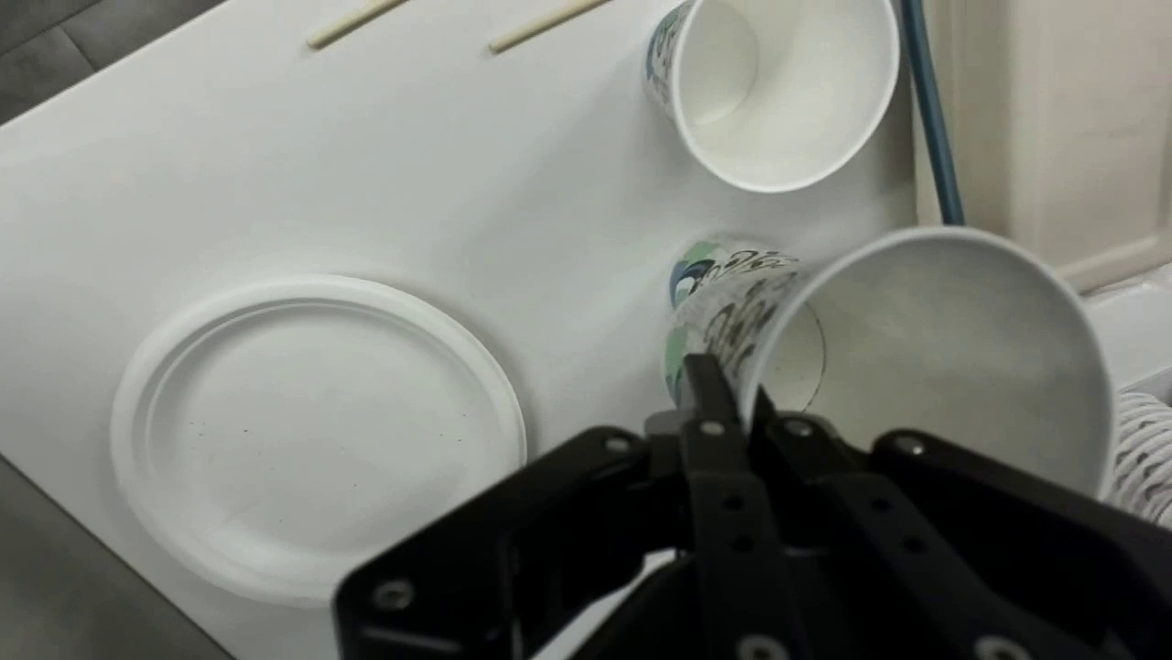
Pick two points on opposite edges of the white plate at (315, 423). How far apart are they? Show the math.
True span: about 22.2 cm
Opposite edges: (147, 529), (452, 319)
Span in the image = sqrt((452 - 147)^2 + (529 - 319)^2) = 370 px
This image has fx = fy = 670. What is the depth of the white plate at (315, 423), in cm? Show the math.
Distance from the camera = focal length * true span / span in the image = 670 * 22.2 / 370 = 40.2 cm
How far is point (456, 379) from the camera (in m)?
0.397
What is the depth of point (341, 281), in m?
0.353
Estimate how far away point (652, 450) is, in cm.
12.8
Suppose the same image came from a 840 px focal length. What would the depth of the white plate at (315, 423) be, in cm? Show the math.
Distance from the camera = focal length * true span / span in the image = 840 * 22.2 / 370 = 50.4 cm
